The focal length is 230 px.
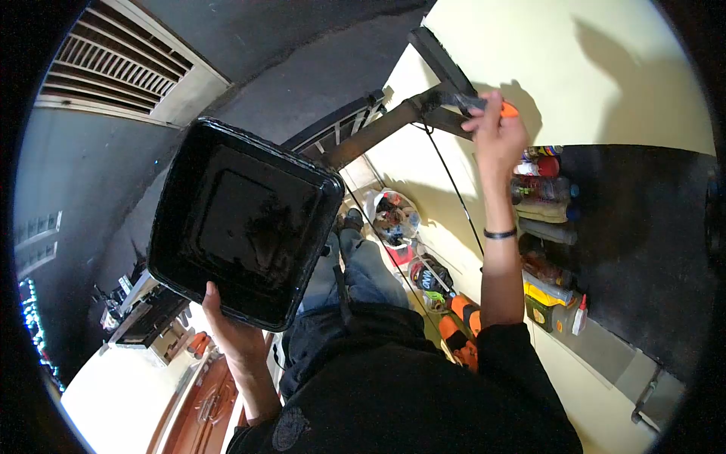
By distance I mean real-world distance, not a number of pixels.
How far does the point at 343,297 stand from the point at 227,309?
323 millimetres

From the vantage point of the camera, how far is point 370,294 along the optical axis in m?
0.557

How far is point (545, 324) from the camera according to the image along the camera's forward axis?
63.8 centimetres

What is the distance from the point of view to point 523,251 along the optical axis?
65.5 centimetres

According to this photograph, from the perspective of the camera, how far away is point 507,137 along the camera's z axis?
0.250 metres

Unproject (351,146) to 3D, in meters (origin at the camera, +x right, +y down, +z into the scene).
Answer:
(-0.032, -0.131, 0.380)

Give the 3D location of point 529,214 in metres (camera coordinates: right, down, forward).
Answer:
(0.485, -0.029, 0.589)

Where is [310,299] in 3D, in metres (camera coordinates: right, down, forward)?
(-0.152, 0.193, 0.553)

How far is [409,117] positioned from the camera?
40.3 centimetres

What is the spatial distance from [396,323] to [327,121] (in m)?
0.676

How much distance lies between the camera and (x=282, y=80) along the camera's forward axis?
176.6 centimetres

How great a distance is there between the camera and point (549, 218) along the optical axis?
52.5 cm

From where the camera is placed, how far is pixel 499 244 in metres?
0.301

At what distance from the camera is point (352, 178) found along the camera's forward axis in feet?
7.201
